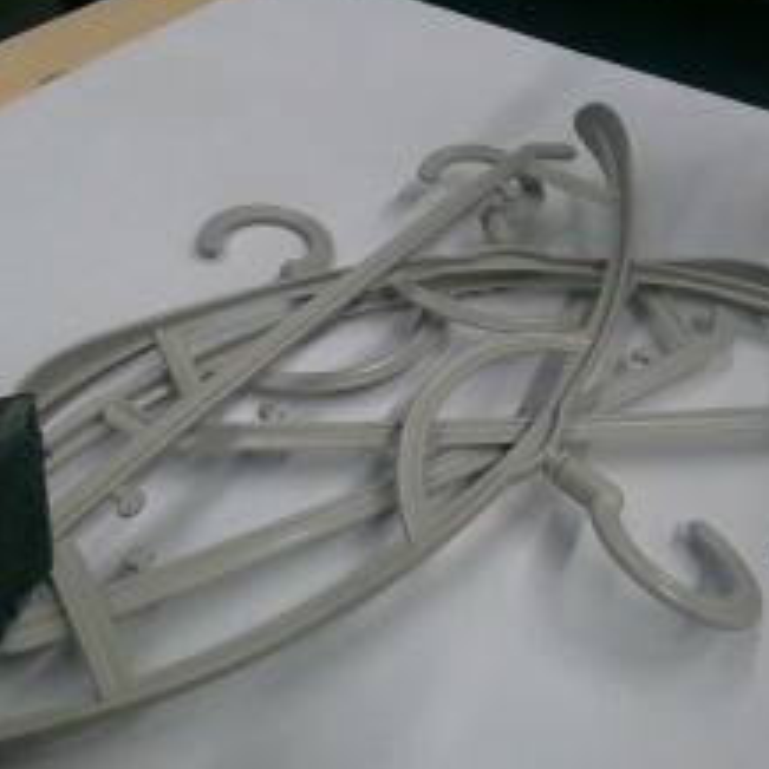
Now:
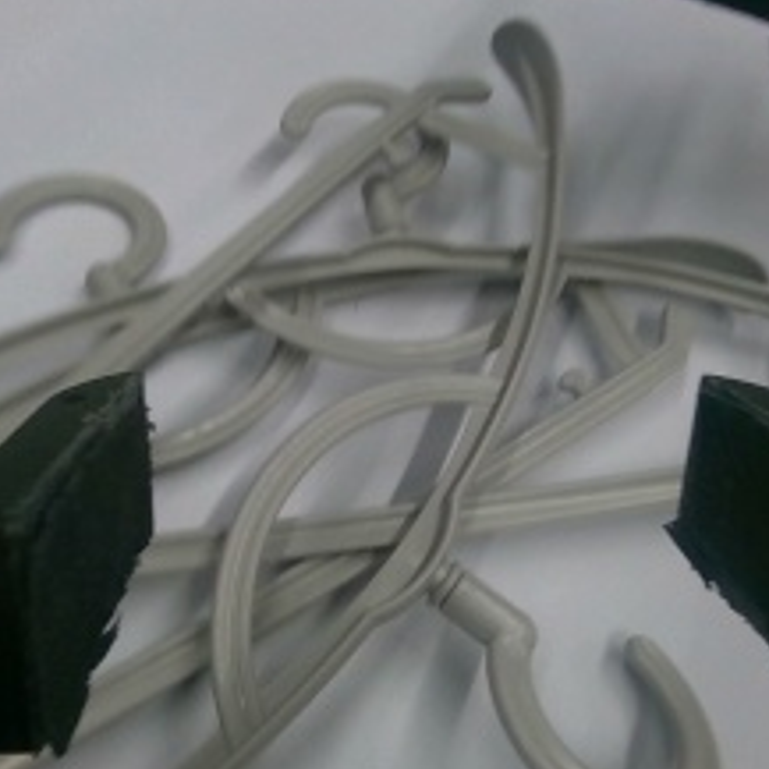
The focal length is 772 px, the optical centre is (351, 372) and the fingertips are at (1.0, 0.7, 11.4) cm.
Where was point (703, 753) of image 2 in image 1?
[748, 588]
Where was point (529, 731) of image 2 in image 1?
[625, 550]
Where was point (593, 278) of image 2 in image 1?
[656, 284]
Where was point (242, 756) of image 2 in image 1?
[420, 552]
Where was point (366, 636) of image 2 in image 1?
[502, 490]
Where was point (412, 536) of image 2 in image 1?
[530, 435]
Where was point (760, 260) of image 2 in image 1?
out of view
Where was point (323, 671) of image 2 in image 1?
[473, 506]
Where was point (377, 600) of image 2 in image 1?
[509, 465]
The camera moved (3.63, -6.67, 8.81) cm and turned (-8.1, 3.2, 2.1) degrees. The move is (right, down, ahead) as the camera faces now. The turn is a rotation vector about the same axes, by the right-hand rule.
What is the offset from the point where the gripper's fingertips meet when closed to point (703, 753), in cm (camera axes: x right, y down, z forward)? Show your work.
Same point in image 1: (748, 588)
Lens distortion: small
Corrected for the turn = (748, 588) rotated by (8.1, -3.2, -2.1) degrees = (690, 457)
Shift in y = 457 - 753 = -296 px
Pixels from centre = 457 - 372 = 85 px
Depth = (focal length · move down - pixels from centre · move ahead) / shift = (772 · (-6.67) - 85 · 8.81) / (-296) = (-5149.24 - 748.85) / (-296) = -5898.09 / (-296) = 19.9 cm
Right of the camera = (x - centre x) · depth / focal length = (703 - 351) · 19.9 / 772 = 9.1 cm
Down from the camera = (y - centre y) · depth / focal length = (753 - 372) · 19.9 / 772 = 9.8 cm
From the fingertips = (right, down, depth) - fingertips = (9.1, 9.8, 19.9) - (1.0, 0.7, 11.4) = (8.1, 9.1, 8.5) cm
Between the fingers? no
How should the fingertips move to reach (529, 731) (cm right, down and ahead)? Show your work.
Same point in image 1: (625, 550)
Lens distortion: small
Corrected for the turn = (625, 550) rotated by (8.1, -3.2, -2.1) degrees = (576, 427)
Shift in y = 427 - 731 = -304 px
Pixels from centre = 427 - 372 = 55 px
Depth = (focal length · move down - pixels from centre · move ahead) / shift = (772 · (-6.67) - 55 · 8.81) / (-304) = (-5149.24 - 484.55) / (-304) = -5633.79 / (-304) = 18.5 cm
Right of the camera = (x - centre x) · depth / focal length = (529 - 351) · 18.5 / 772 = 4.3 cm
Down from the camera = (y - centre y) · depth / focal length = (731 - 372) · 18.5 / 772 = 8.6 cm
From the fingertips = (right, down, depth) - fingertips = (4.3, 8.6, 18.5) - (1.0, 0.7, 11.4) = (3.3, 7.9, 7.1) cm
Between the fingers? no
